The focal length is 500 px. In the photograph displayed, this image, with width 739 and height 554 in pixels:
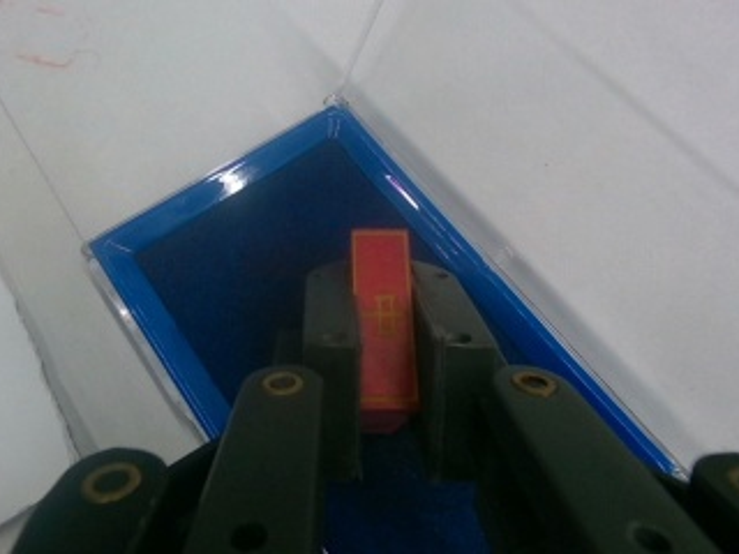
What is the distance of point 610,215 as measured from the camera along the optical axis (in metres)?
0.17

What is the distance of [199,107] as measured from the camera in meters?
0.17

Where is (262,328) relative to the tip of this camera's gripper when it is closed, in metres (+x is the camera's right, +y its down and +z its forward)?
(-0.027, 0.007, 0.011)

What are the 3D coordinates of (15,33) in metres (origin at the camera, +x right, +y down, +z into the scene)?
(-0.126, -0.087, 0.168)

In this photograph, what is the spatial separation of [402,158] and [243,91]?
0.06 meters

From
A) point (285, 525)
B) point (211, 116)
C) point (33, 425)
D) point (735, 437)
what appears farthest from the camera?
point (211, 116)

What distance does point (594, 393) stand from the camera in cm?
12.4

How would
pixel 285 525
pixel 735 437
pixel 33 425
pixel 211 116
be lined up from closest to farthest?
1. pixel 285 525
2. pixel 33 425
3. pixel 735 437
4. pixel 211 116

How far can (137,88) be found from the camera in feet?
0.54

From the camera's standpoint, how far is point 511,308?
0.428ft

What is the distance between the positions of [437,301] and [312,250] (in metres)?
0.05

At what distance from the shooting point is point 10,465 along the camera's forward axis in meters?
0.12

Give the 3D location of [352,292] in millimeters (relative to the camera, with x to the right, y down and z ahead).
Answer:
(-3, 3, 94)

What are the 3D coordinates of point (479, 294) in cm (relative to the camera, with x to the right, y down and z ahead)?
(2.8, 0.4, 13.3)

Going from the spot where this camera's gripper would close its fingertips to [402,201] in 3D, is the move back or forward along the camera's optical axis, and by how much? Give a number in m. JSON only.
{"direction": "forward", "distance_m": 0.028}

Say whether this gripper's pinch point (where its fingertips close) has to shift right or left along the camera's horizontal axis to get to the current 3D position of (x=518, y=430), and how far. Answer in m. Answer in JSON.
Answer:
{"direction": "right", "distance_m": 0.018}

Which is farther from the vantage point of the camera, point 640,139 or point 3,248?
point 640,139

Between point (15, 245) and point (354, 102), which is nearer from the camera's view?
point (15, 245)

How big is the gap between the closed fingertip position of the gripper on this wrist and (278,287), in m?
0.03

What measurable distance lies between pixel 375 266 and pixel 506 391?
0.04 meters

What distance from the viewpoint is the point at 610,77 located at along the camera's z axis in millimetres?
188

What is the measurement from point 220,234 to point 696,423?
13.9 centimetres

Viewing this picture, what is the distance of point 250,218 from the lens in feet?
0.44

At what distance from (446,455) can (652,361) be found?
0.10m

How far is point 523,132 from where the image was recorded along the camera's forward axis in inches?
6.88

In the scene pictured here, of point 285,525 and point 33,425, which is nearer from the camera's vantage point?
point 285,525

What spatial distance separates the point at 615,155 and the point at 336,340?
140mm
